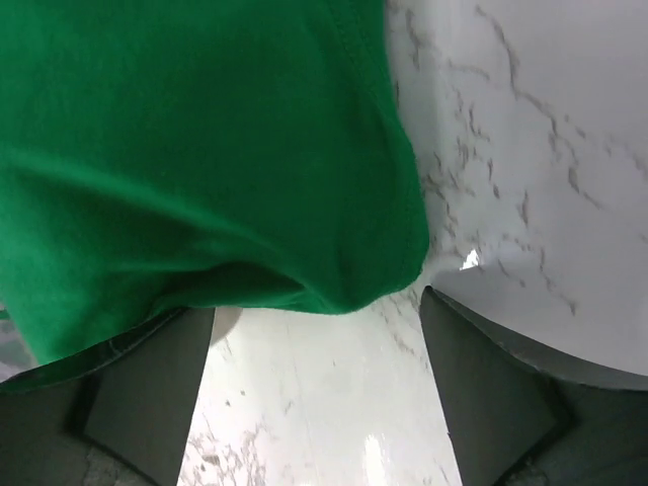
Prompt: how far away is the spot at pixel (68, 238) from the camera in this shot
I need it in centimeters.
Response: Roughly 10.3 centimeters.

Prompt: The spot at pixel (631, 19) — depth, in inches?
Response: Maybe 3.9 inches.

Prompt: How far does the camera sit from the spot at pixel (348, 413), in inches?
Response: Somewhere near 7.6 inches.

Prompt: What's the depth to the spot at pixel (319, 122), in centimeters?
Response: I'd say 12.6 centimeters.

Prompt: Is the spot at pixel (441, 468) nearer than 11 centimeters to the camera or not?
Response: No.

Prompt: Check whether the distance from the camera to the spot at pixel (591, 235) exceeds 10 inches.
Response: No.

